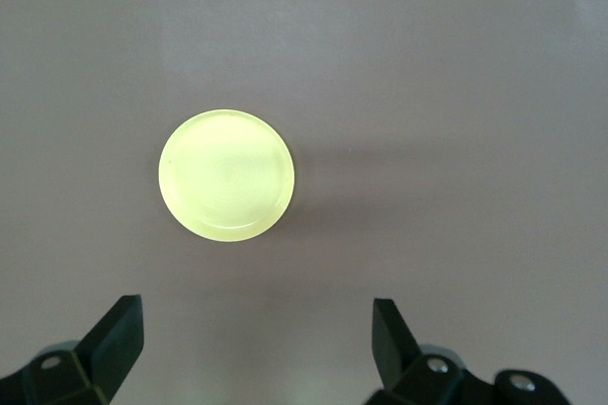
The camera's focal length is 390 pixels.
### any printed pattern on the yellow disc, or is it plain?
plain, no print

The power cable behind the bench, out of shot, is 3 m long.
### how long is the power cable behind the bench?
3 m

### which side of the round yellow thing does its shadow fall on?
A soft shadow stretches out to the right of it.

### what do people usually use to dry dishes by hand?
a tea towel

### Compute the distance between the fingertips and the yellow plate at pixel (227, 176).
39.3 cm

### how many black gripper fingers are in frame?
two

